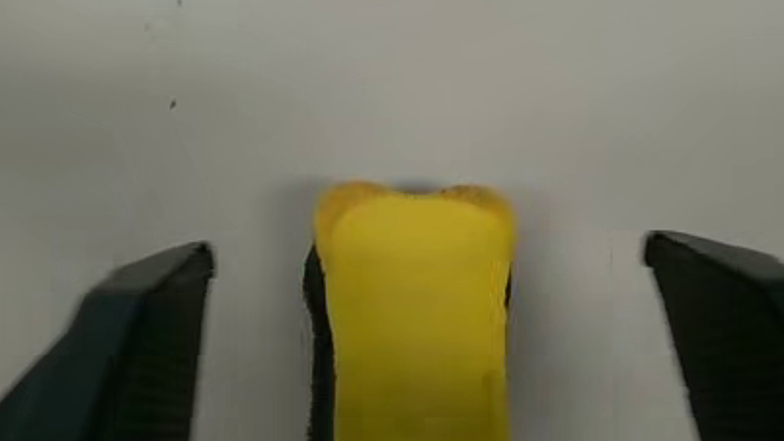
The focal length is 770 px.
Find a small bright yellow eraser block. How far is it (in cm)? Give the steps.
Position in the image: (412, 414)
Endpoints: (311, 413), (508, 413)
Size in pixels = 508 - 311 = 197 px
Real size ≈ 3.4 cm
Depth = focal length · real size / size in pixels = 770 · 3.4 / 197 = 13.3 cm
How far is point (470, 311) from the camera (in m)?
0.13
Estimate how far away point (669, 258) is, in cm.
9.9
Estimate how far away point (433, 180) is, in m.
0.16
